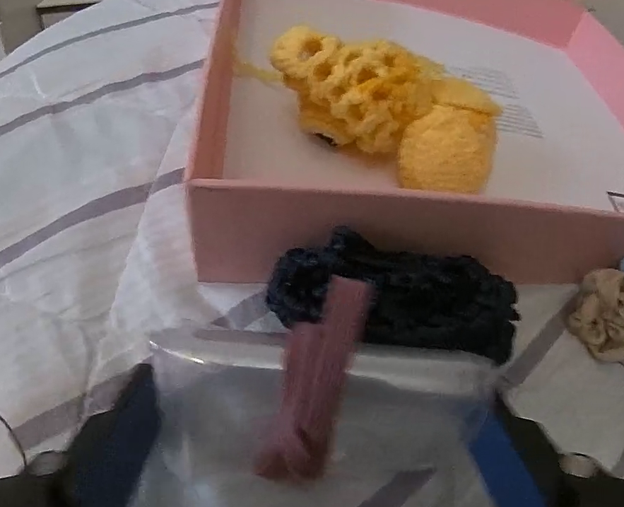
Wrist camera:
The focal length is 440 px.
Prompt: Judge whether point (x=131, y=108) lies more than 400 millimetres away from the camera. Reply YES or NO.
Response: NO

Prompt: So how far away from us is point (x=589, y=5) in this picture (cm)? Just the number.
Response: 139

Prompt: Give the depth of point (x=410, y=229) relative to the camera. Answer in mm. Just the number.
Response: 138

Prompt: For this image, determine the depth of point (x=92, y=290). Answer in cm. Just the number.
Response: 15

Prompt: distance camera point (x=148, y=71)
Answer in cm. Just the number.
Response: 22

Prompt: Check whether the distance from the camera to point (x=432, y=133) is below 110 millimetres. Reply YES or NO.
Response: NO

